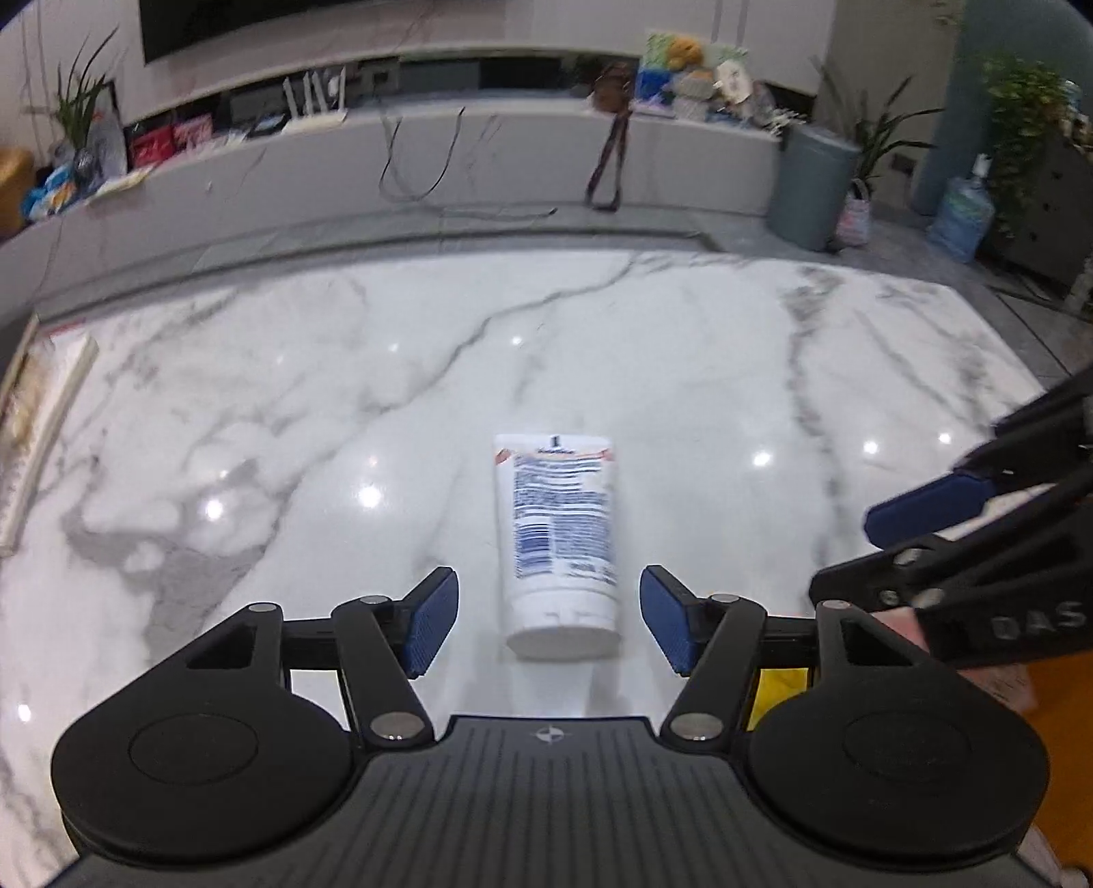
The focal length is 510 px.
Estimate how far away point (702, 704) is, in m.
0.066
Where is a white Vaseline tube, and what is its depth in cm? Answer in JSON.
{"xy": [559, 584], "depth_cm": 18.0}
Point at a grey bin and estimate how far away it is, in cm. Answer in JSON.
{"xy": [818, 161], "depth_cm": 124.2}
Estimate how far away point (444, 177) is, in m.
1.358
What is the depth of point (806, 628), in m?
0.087
